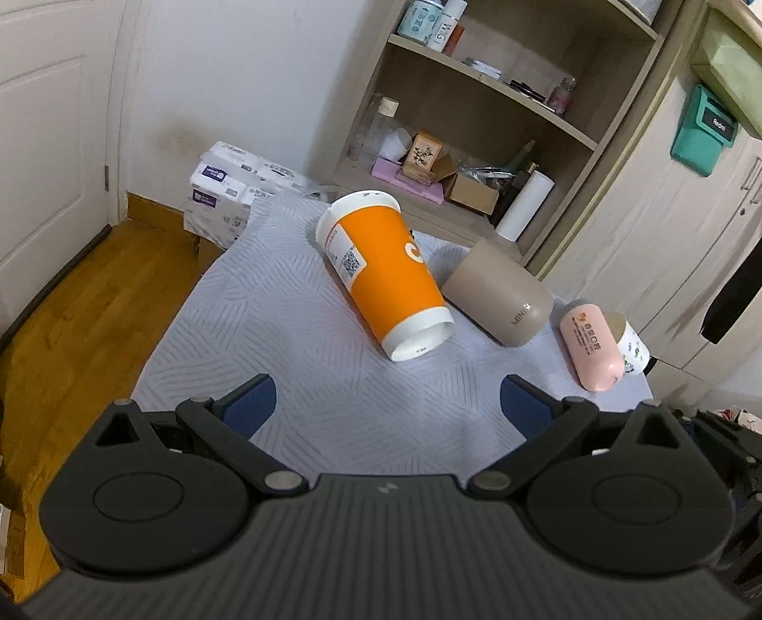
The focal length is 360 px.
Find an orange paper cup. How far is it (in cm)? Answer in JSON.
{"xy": [385, 279], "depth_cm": 27.7}
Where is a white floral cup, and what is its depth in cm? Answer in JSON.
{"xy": [633, 348], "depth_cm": 40.9}
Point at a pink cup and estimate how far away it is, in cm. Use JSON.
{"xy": [590, 351], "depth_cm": 36.6}
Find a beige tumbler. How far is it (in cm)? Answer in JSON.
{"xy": [497, 298], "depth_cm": 33.5}
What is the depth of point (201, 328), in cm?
23.7
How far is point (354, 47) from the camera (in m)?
0.813
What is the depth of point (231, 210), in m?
0.787
